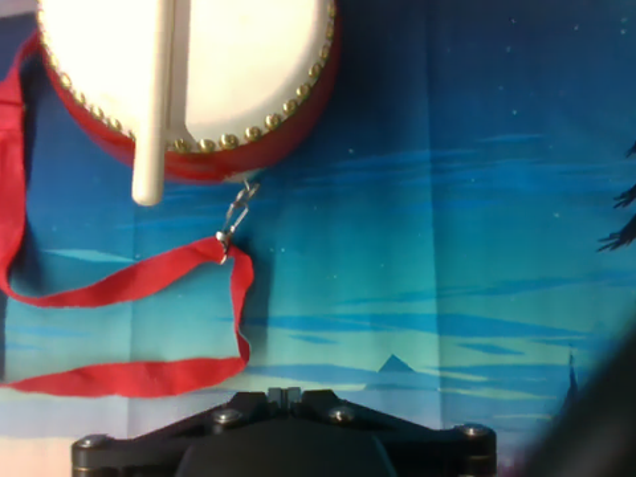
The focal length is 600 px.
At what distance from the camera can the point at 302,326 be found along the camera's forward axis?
0.428 meters

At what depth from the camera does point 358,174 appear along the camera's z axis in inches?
17.33

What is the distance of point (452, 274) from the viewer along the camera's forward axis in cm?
44.4

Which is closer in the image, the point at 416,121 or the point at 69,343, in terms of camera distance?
the point at 69,343

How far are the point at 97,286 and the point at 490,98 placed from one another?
31.8 centimetres

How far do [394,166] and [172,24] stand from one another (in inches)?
7.64

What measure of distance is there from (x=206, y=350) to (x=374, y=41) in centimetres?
25.7

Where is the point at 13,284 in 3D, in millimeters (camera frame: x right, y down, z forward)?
(-209, 31, 405)

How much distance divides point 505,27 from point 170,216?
0.951 ft

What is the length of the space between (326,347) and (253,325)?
55 millimetres

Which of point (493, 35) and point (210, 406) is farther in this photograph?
point (493, 35)

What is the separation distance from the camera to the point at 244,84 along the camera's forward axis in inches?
12.64

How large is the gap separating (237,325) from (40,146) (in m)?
0.187

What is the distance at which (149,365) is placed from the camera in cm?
41.1

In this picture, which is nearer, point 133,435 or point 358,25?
point 133,435

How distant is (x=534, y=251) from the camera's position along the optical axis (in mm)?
452

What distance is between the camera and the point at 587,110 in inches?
18.32

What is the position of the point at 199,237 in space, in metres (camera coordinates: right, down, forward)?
(-0.084, 0.000, 0.423)

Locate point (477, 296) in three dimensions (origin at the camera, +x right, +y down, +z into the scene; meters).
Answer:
(0.117, 0.042, 0.445)

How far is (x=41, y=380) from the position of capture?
40.3 centimetres

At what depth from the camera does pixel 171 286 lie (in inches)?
16.48
